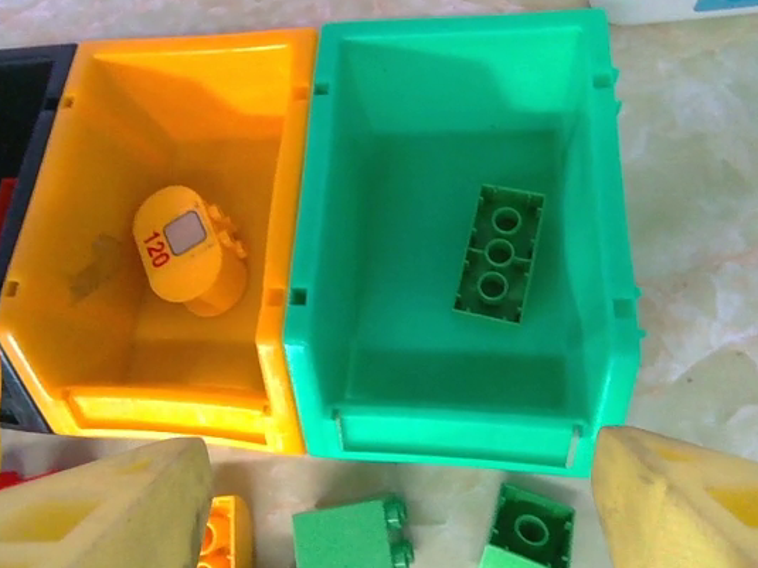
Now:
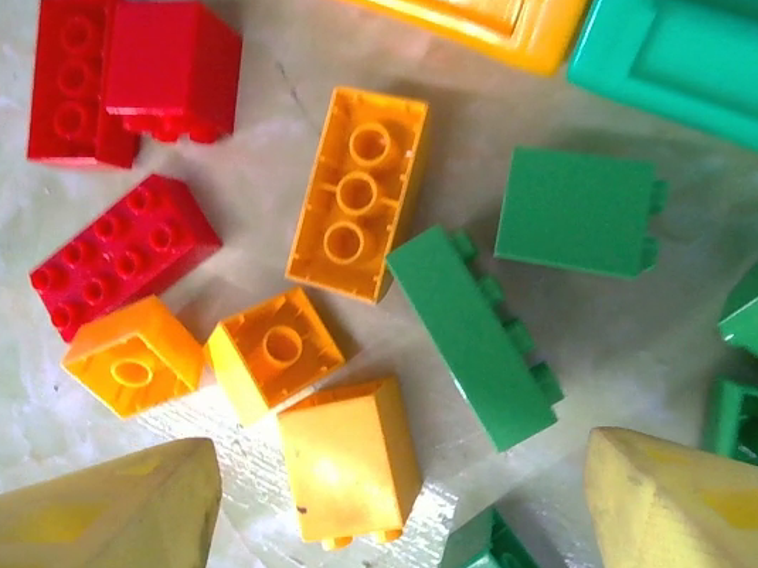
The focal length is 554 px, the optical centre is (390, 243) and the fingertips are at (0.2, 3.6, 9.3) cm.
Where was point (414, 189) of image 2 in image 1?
[244, 553]
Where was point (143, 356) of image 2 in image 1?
out of view
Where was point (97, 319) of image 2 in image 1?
out of view
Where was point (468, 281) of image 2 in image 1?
out of view
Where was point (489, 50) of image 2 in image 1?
[259, 451]
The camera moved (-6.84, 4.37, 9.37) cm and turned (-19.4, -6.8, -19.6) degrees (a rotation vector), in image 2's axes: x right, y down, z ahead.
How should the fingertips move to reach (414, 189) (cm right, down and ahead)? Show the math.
Same point in image 1: (244, 553)
Lens distortion: small
Corrected for the turn = (244, 553) rotated by (19.4, 6.8, 19.6) degrees = (270, 291)
Parallax in x = 270 - 414 = -144 px
Pixels from centre = 270 - 390 = -120 px
Depth = (focal length * move right - pixels from centre * move ahead) / parallax = (554 * (-6.84) - (-120) * 9.37) / (-144) = (-3789.36 - (-1124.4)) / (-144) = -2664.96 / (-144) = 18.5 cm
Right of the camera = (x - centre x) * depth / focal length = (414 - 390) * 18.5 / 554 = 0.8 cm
Down from the camera = (y - centre y) * depth / focal length = (189 - 243) * 18.5 / 554 = -1.8 cm
Offset = (right, down, depth) - fingertips = (0.8, -1.8, 18.5) - (0.2, 3.6, 9.3) = (0.6, -5.4, 9.2) cm
Between the fingers? no
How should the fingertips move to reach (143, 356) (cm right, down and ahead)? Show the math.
Same point in image 1: out of view, so can't triangulate
Depth: about 18.5 cm
Right of the camera = (x - centre x) * depth / focal length = (143 - 390) * 18.5 / 554 = -8.2 cm
Down from the camera = (y - centre y) * depth / focal length = (356 - 243) * 18.5 / 554 = 3.8 cm
Offset = (right, down, depth) - fingertips = (-8.2, 3.8, 18.5) - (0.2, 3.6, 9.3) = (-8.4, 0.2, 9.2) cm
Between the fingers? no
